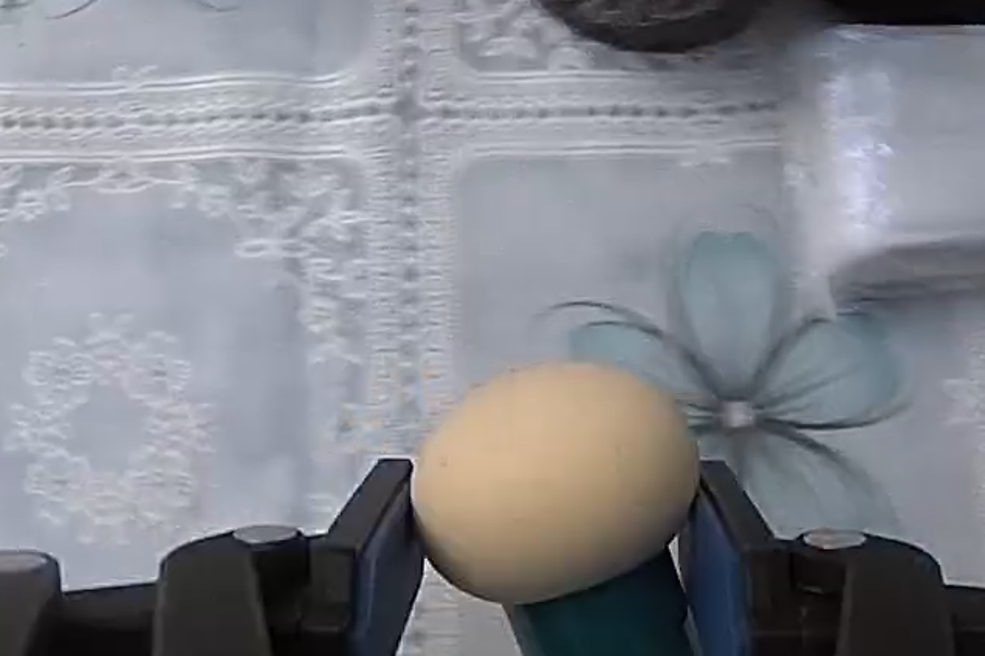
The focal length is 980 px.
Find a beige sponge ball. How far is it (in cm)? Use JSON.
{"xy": [559, 472], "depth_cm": 11.4}
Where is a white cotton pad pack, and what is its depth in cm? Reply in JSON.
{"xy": [939, 164], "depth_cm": 19.1}
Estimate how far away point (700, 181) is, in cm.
21.4
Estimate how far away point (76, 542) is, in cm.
18.7
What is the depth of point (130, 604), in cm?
9.2
